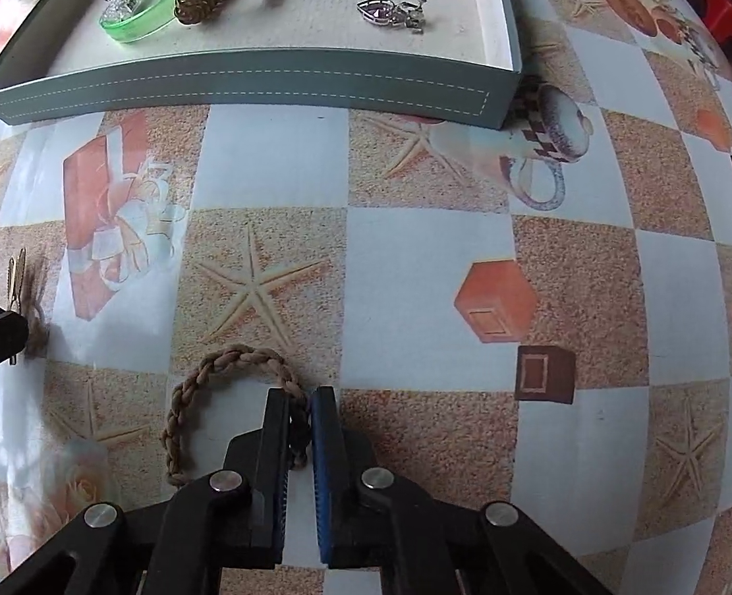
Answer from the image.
Q: is pixel column 376, row 493 further away than 10cm from cam
Write 1 for yes and 0 for no.
A: 0
Q: Which has the lower depth value, pixel column 469, row 456 or pixel column 549, row 183?
A: Pixel column 469, row 456.
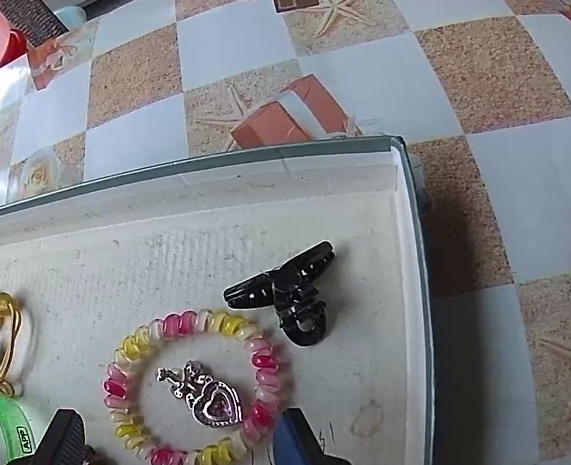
Q: is pixel column 496, row 231 further away than 11cm from cam
Write 1 for yes and 0 for no.
A: 1
Q: Which has the lower depth value, pixel column 383, row 271 or pixel column 165, row 69?
A: Pixel column 383, row 271.
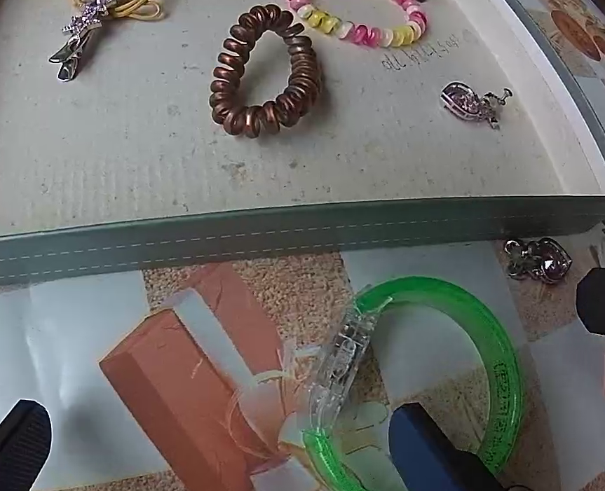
Q: is pixel column 563, row 316 further away than 30cm from cam
Write 1 for yes and 0 for no.
A: 0
Q: Which has the lower depth value, pixel column 482, row 106 or pixel column 200, row 301?
A: Pixel column 200, row 301.
